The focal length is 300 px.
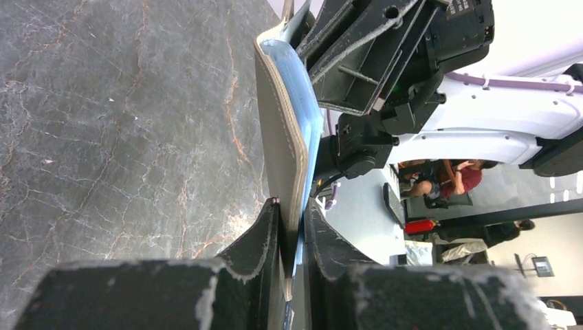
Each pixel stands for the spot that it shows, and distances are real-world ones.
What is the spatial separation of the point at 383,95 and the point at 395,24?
4.9cm

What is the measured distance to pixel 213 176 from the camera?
32.4 cm

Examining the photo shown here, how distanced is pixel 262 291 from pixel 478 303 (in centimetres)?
3.6

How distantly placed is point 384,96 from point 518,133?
0.876ft

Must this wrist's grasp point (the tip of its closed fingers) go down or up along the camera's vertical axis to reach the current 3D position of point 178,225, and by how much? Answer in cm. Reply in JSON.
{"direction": "down", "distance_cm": 3.7}

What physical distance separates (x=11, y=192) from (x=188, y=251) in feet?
0.440

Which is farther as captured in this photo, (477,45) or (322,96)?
(477,45)

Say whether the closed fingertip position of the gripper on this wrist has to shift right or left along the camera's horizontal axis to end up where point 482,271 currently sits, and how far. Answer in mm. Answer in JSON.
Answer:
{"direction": "right", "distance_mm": 23}

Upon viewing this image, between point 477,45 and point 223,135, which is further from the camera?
point 223,135

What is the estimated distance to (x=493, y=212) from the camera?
12.498 feet

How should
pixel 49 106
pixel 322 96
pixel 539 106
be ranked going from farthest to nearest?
pixel 539 106 > pixel 49 106 > pixel 322 96

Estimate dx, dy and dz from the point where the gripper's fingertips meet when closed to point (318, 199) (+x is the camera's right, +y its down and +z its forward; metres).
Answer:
(0.040, 0.039, 0.364)

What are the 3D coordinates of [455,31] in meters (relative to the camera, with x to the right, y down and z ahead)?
(0.133, -0.112, 0.245)

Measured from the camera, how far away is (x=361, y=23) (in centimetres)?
16.5

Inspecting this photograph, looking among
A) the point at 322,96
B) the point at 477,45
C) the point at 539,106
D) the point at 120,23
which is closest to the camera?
the point at 322,96

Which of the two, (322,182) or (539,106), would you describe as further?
(322,182)

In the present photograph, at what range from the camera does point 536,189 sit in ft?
11.972

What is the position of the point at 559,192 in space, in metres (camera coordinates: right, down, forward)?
(3.229, 0.333, 3.611)

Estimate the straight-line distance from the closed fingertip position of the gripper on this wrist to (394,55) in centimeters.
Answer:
12.1

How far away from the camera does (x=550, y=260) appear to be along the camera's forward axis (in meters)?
3.405

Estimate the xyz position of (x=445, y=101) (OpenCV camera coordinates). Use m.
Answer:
(0.159, -0.069, 0.316)

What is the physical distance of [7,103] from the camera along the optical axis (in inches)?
7.49

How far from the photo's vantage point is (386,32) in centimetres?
18.9

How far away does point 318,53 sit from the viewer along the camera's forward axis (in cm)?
16.0

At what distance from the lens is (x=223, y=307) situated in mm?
40

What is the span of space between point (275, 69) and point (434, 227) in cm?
439.8

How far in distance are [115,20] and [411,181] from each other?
384.0 centimetres
